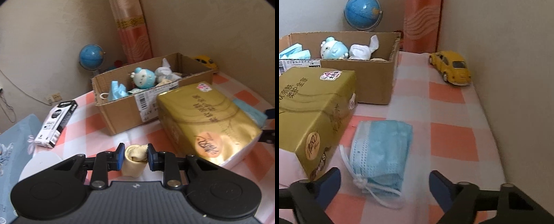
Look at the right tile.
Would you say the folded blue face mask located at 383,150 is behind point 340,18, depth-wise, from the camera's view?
no
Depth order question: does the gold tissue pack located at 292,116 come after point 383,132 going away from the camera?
no
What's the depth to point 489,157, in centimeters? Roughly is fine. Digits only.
22
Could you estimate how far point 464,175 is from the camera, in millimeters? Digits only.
192
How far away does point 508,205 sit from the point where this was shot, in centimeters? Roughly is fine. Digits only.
7
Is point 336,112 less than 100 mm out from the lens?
no
